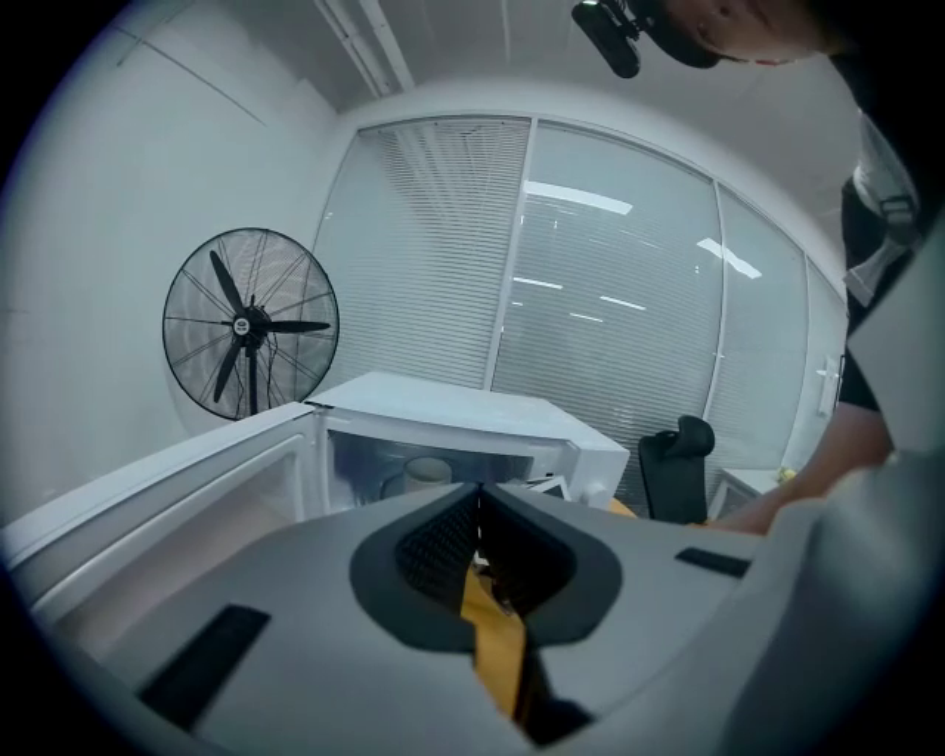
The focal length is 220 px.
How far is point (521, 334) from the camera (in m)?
0.897
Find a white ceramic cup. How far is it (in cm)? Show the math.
Location: (424, 471)
Edges: (403, 475), (451, 475)
Span in pixels = 451 - 403 = 48 px
True span ~ 7.3 cm
Distance = focal length * true span / span in pixels = 220 * 7.3 / 48 = 33.5 cm
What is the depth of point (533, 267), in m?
0.864
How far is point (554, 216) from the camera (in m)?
0.827
